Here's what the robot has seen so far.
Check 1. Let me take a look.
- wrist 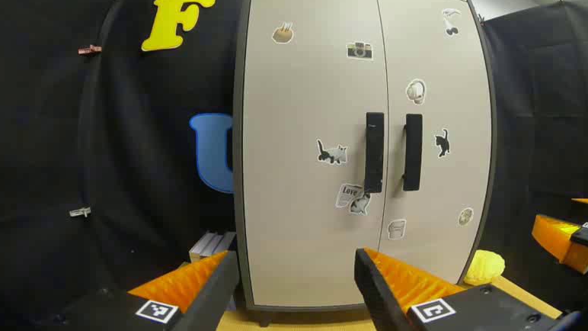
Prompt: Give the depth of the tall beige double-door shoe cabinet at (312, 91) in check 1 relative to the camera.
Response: 40.2 centimetres from the camera.

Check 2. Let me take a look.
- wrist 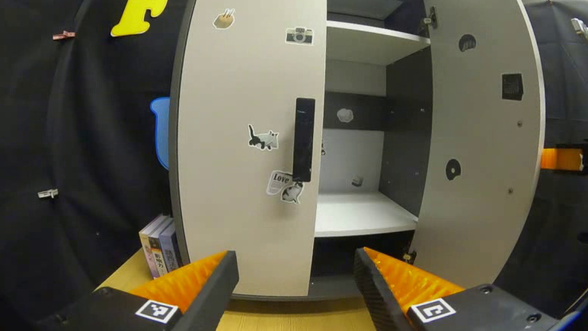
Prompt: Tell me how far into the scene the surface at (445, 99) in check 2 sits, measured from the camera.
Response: Looks like 39.2 centimetres.

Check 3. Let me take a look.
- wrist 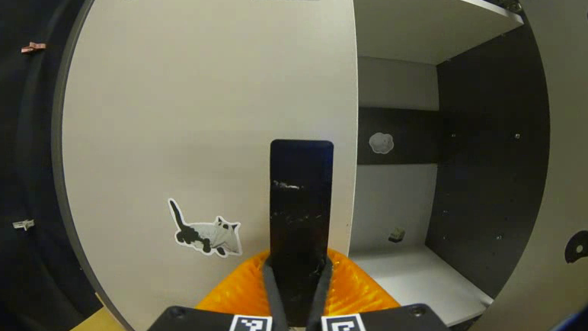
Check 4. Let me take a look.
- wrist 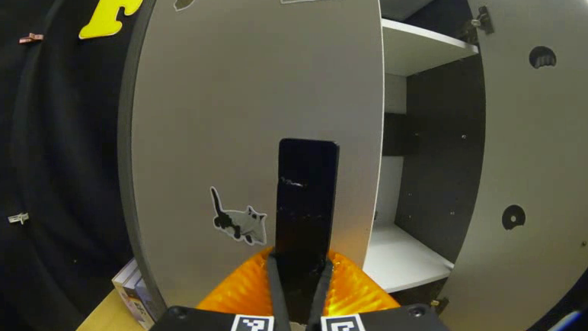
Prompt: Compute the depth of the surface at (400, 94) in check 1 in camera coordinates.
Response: 39.9 centimetres or so.

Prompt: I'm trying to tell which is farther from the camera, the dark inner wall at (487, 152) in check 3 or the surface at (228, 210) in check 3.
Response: It's the dark inner wall at (487, 152) in check 3.

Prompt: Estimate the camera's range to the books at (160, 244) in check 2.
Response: 54.8 centimetres from the camera.

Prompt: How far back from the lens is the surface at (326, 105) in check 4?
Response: The surface at (326, 105) in check 4 sits about 14.7 centimetres away.

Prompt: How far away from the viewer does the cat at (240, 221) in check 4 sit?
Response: The camera is 18.0 centimetres from the cat at (240, 221) in check 4.

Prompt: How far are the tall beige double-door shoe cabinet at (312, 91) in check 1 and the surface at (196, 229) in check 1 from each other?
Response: Approximately 77.8 centimetres.

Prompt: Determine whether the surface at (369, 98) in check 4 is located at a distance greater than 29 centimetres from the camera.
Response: nope

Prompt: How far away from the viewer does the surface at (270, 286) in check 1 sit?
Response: 47.4 centimetres.

